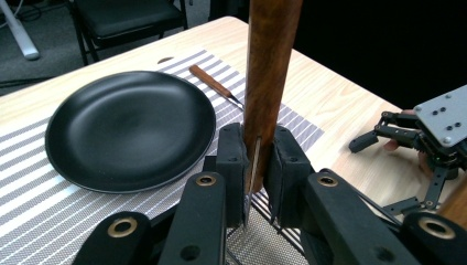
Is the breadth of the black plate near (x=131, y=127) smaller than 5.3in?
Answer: No.
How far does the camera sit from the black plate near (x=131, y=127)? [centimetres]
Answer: 33.2cm.
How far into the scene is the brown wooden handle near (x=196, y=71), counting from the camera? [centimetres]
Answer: 42.3cm.
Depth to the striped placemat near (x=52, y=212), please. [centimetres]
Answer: 25.6cm.
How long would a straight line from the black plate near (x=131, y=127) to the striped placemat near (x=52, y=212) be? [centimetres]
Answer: 13.2cm.
